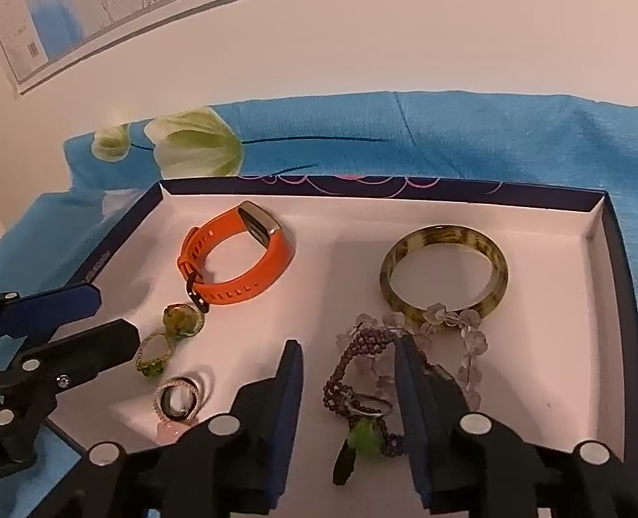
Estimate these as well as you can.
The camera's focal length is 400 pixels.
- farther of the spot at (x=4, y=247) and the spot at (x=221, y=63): The spot at (x=4, y=247).
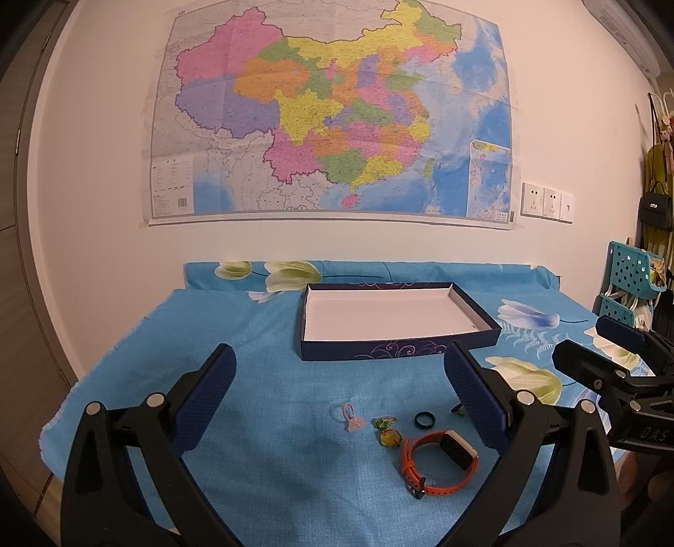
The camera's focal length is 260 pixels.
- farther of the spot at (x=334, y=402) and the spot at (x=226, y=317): The spot at (x=226, y=317).
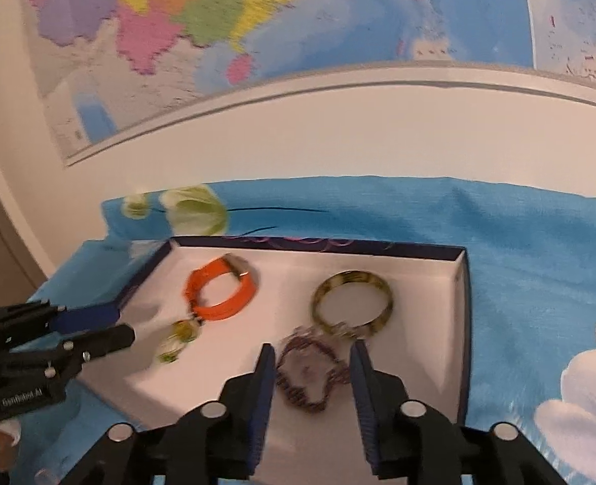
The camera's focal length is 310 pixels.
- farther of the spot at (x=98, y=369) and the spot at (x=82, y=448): The spot at (x=98, y=369).
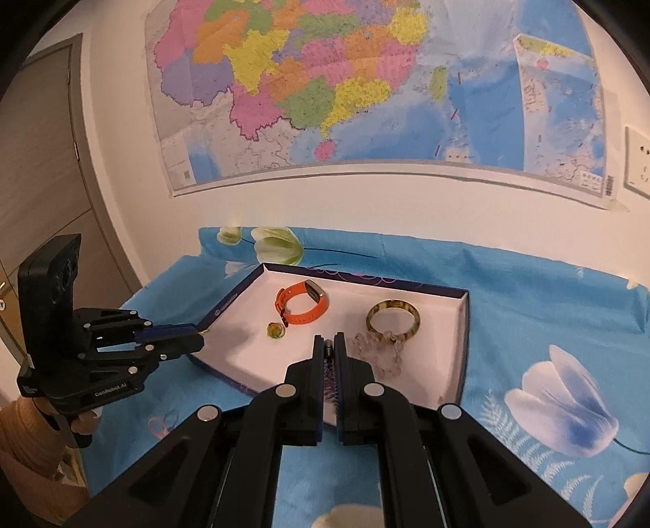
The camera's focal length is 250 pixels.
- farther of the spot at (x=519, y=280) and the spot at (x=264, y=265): The spot at (x=264, y=265).
